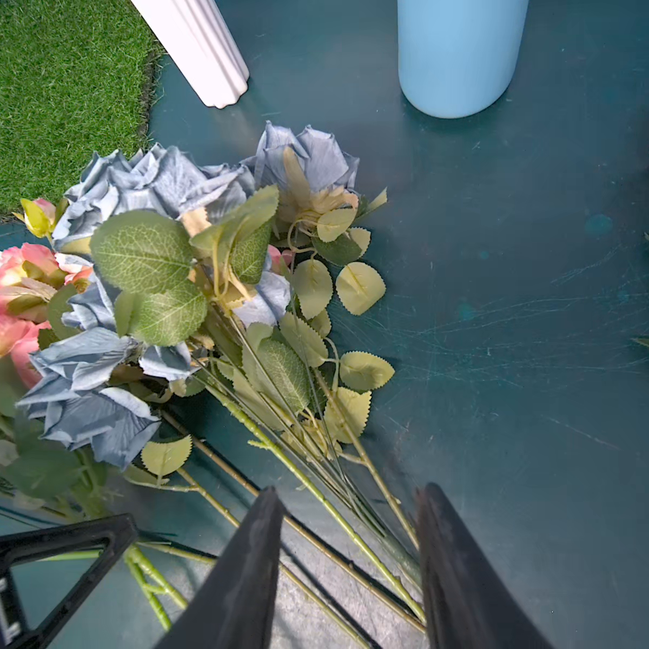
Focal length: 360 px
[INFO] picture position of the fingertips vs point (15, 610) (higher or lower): Higher
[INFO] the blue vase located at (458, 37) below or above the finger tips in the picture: Above
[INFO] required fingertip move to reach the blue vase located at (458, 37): Right: 8.0 cm, up: 13.2 cm, forward: 24.6 cm
